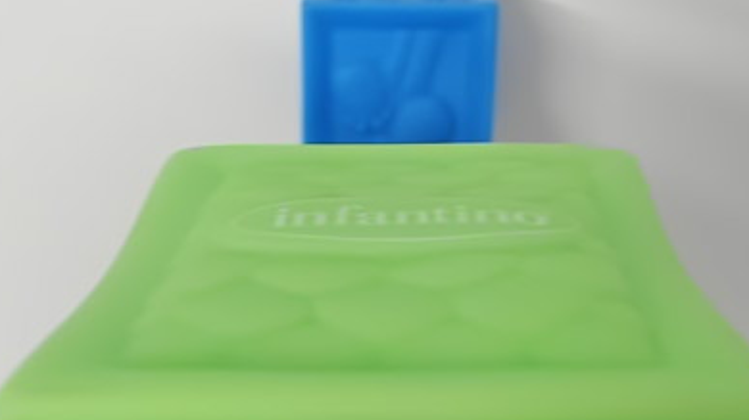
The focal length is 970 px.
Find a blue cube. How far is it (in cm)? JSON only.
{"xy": [398, 46], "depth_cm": 26.3}
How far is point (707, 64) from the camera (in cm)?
31.4
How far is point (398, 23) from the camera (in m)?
0.26
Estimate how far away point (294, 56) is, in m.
0.31
